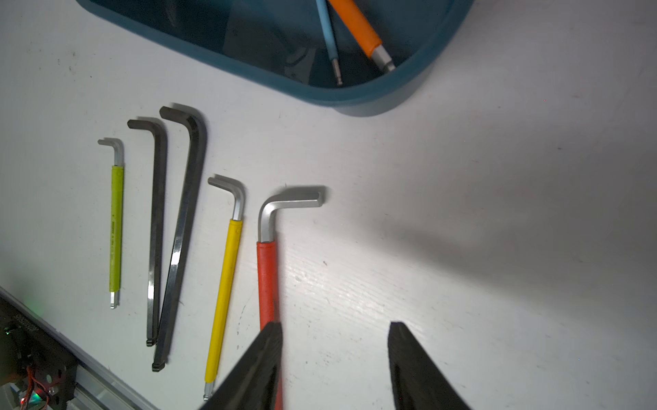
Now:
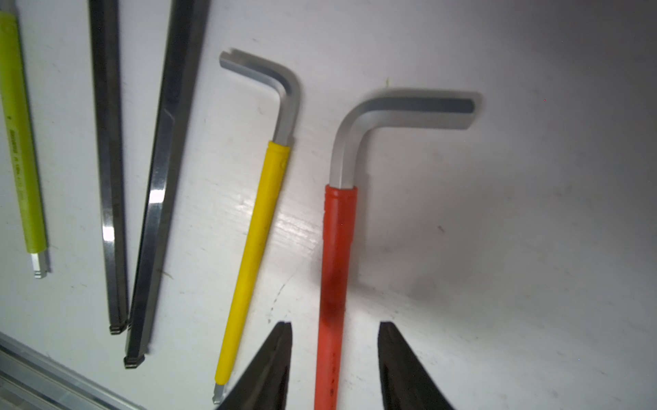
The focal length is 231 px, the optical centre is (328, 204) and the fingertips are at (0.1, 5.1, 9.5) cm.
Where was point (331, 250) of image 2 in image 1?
[264, 280]
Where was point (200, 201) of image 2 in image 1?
[199, 254]
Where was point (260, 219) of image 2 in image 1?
[228, 263]
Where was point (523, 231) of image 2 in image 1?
[369, 261]
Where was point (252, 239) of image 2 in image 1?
[224, 275]
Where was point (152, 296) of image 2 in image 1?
[171, 317]
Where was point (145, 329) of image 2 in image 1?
[166, 342]
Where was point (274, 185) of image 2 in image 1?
[234, 243]
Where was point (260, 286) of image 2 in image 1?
[231, 308]
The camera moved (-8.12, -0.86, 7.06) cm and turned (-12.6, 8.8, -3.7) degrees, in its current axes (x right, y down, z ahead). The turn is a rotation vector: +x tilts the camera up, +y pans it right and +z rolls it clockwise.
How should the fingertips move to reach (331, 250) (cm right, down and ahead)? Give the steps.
Same point in image 1: (264, 280)
Lens distortion: small
With the camera's turn undone = (264, 280) rotated by (12.6, -8.8, 3.7) degrees = (224, 224)
Parallax in x = 224 - 331 = -107 px
Pixels from centre = 224 - 328 = -104 px
Depth = (focal length * move right - pixels from centre * move ahead) / parallax = (231 * (-8.12) - (-104) * 7.06) / (-107) = (-1875.72 - (-734.24)) / (-107) = -1141.48 / (-107) = 10.7 cm
Right of the camera = (x - centre x) * depth / focal length = (331 - 328) * 10.7 / 231 = 0.1 cm
Down from the camera = (y - centre y) * depth / focal length = (250 - 204) * 10.7 / 231 = 2.1 cm
From the fingertips = (right, down, depth) - fingertips = (0.1, 2.1, 10.7) - (0.1, 5.1, 9.5) = (0.0, -3.0, 1.2) cm
Between the fingers? no
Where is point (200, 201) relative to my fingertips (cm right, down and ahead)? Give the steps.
Same point in image 1: (199, 254)
Lens distortion: small
With the camera's turn undone = (199, 254) rotated by (12.6, -8.8, 3.7) degrees = (149, 195)
Parallax in x = 149 - 200 = -51 px
Pixels from centre = 149 - 328 = -179 px
Depth = (focal length * move right - pixels from centre * move ahead) / parallax = (231 * (-8.12) - (-179) * 7.06) / (-51) = (-1875.72 - (-1263.74)) / (-51) = -611.98 / (-51) = 12.0 cm
Right of the camera = (x - centre x) * depth / focal length = (200 - 328) * 12.0 / 231 = -6.6 cm
Down from the camera = (y - centre y) * depth / focal length = (201 - 204) * 12.0 / 231 = -0.2 cm
From the fingertips = (right, down, depth) - fingertips = (-6.6, -0.2, 12.0) - (0.1, 5.1, 9.5) = (-6.7, -5.3, 2.5) cm
Between the fingers? no
